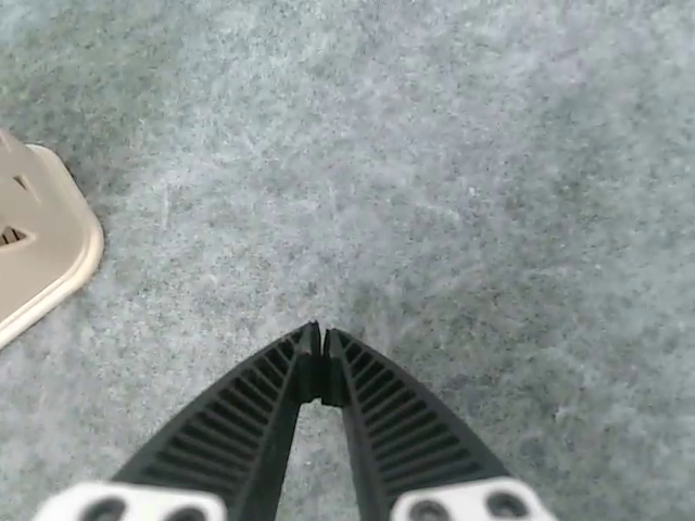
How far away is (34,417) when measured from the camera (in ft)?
0.532

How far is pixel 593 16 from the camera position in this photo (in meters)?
0.175

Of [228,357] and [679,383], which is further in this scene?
[228,357]

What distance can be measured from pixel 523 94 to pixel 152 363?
0.154 meters

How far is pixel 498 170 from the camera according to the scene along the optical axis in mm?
162

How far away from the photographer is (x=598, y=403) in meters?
0.135

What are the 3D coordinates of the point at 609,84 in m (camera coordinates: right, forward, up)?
(0.085, 0.165, 0.059)

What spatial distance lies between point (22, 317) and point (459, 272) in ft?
0.485

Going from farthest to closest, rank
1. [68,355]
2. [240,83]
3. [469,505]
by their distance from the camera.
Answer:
[240,83] > [68,355] > [469,505]

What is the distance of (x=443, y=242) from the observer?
157 mm

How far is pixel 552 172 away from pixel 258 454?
0.408 ft

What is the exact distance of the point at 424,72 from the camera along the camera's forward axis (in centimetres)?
17.9

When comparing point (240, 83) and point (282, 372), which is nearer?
point (282, 372)

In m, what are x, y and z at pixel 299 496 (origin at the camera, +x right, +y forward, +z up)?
(-0.017, 0.141, -0.068)

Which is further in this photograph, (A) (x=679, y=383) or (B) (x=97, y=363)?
(B) (x=97, y=363)

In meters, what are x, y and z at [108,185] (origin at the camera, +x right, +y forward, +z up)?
(-0.094, 0.186, 0.029)

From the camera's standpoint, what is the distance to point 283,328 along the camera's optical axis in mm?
158

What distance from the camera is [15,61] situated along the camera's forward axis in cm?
21.5

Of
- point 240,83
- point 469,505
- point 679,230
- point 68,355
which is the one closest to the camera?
point 469,505

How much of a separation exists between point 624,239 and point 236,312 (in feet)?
0.405

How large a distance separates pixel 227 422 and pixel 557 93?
0.483 feet

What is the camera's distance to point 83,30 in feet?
0.703
